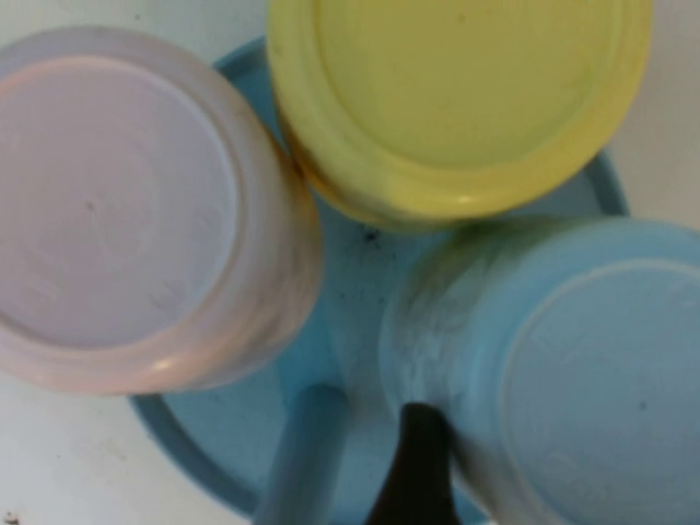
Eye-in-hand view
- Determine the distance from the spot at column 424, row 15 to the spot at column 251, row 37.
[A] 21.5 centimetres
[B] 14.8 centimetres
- [B]
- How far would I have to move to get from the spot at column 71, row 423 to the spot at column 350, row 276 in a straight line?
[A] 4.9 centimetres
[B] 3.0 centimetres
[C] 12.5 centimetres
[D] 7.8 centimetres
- [C]
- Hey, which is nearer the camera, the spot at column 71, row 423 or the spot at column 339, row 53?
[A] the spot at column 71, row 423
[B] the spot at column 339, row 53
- [B]
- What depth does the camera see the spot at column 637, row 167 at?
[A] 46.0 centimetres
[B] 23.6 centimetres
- [B]
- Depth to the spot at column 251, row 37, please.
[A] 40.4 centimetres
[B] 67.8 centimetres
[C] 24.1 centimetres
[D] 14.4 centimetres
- [C]
